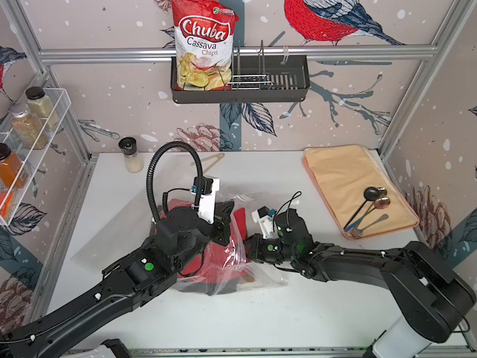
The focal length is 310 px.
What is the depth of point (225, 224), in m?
0.617
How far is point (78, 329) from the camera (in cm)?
44.7
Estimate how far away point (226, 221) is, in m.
0.619
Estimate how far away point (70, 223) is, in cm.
106.6
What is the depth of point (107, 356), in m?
0.628
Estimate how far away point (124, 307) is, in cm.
49.5
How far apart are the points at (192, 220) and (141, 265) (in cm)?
11.7
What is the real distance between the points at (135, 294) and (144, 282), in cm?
2.3
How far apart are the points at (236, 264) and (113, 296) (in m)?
0.334
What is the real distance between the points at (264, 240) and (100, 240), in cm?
49.7
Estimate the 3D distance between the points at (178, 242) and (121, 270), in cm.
10.6
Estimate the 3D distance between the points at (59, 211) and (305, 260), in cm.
88.4
